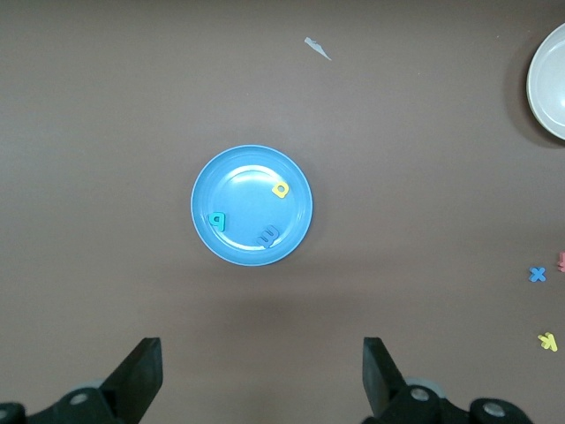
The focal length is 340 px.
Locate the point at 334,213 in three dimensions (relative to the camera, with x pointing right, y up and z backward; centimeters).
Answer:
(8.3, 0.4, -58.0)

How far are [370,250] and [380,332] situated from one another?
0.147 meters

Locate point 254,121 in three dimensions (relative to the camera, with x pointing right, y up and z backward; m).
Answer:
(-0.051, 0.156, -0.567)

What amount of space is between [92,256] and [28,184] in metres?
0.162

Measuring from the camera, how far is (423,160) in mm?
572

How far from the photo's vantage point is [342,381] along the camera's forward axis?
604 mm

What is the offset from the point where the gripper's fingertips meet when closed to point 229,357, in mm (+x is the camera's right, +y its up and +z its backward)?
(-87, -187, -436)

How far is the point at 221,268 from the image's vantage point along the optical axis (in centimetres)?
58.8

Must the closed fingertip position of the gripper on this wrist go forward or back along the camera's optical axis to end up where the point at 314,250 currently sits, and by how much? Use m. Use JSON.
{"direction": "forward", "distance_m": 0.421}

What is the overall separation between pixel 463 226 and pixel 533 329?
0.741 feet

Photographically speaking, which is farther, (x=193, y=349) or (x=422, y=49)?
(x=193, y=349)

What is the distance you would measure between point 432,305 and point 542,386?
0.822 ft

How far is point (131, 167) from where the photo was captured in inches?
22.58

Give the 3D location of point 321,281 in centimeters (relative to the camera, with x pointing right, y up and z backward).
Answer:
(6.3, -11.3, -59.0)

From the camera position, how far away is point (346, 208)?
1.901 ft

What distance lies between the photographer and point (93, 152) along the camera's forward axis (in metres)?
0.571

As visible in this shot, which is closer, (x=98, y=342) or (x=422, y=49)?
(x=422, y=49)

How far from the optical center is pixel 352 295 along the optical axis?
0.592 m

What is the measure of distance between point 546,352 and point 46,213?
905 mm

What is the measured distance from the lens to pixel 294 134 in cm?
56.9

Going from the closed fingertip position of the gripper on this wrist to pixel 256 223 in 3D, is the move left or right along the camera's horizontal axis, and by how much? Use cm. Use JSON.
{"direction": "left", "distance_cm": 3.8}

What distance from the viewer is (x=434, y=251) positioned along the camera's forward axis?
585 millimetres

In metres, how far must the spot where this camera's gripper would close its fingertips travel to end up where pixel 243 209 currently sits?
0.423

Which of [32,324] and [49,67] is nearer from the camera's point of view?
[49,67]

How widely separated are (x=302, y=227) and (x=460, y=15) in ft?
1.407
